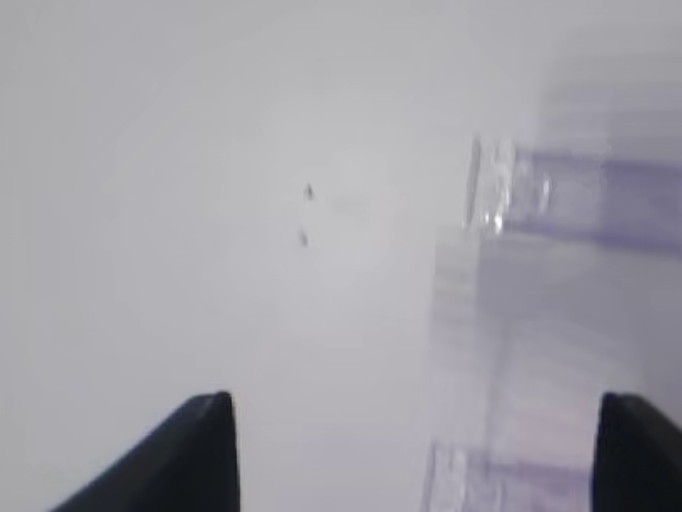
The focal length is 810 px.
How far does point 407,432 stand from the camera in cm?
32.7

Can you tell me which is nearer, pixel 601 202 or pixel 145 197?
pixel 601 202

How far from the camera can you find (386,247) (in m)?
0.321

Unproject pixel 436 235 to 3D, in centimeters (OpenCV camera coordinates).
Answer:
(3.7, -0.8, 31.7)

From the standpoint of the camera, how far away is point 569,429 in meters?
0.316

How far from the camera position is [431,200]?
0.316m

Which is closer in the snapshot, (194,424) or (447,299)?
(194,424)

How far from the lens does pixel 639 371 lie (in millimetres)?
309

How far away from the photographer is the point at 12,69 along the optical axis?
1.118 ft

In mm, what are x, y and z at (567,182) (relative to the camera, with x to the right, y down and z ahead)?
(87, -28, 306)

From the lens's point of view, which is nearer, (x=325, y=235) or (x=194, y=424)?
(x=194, y=424)

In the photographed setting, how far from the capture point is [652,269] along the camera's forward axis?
0.304 meters

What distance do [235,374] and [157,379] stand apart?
3.3 cm

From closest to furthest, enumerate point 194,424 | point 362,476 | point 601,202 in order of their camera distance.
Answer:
1. point 194,424
2. point 601,202
3. point 362,476

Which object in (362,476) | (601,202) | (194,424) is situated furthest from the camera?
(362,476)

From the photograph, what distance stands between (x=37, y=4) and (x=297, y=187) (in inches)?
4.99

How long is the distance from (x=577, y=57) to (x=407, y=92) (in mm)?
66

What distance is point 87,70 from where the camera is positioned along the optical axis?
1.100 feet

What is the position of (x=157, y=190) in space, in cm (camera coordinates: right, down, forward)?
(-7.3, -2.6, 33.5)

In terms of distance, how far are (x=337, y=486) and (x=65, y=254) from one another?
145mm

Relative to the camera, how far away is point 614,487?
10.6 cm

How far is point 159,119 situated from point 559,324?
0.178 metres

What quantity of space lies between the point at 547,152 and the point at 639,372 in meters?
0.092
